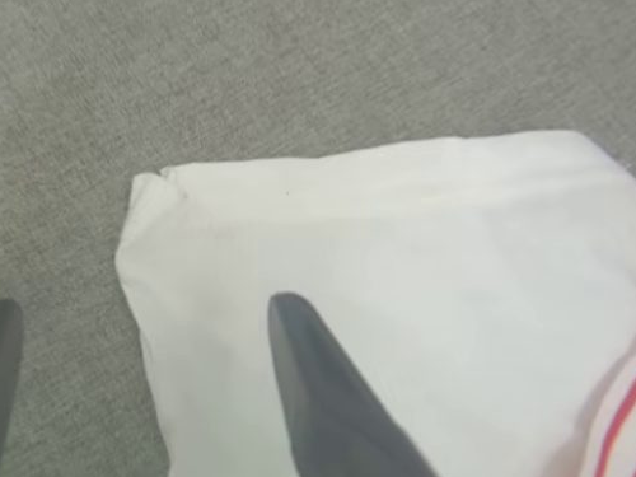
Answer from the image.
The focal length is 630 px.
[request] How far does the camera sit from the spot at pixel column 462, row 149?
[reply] 18.5 centimeters
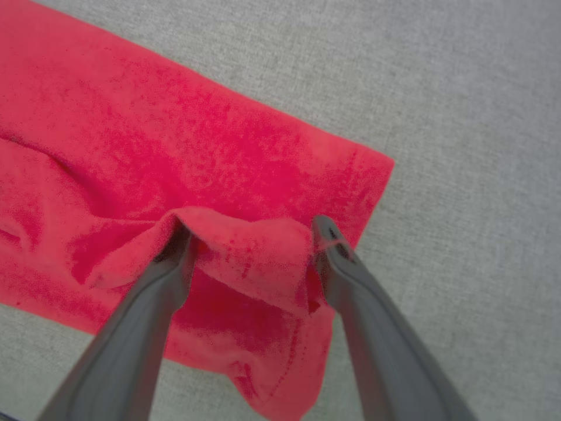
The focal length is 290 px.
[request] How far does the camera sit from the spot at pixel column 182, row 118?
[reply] 13.3 centimeters
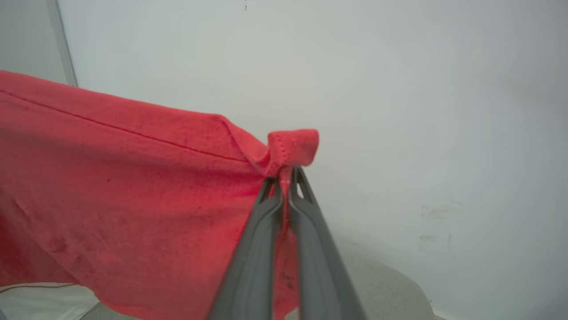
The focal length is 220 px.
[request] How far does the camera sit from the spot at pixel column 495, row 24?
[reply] 41.4 centimeters
